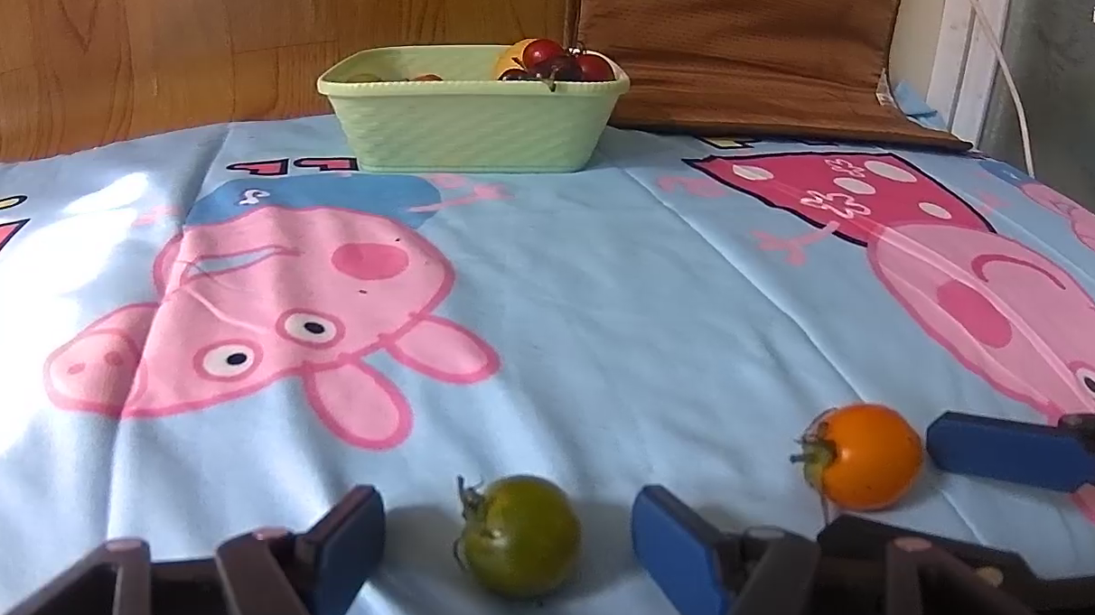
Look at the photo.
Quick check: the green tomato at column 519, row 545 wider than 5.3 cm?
No
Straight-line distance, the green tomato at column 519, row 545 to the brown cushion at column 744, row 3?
58.2 cm
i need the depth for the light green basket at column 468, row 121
33.8 cm
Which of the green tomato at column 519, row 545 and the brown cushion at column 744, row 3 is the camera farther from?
The brown cushion
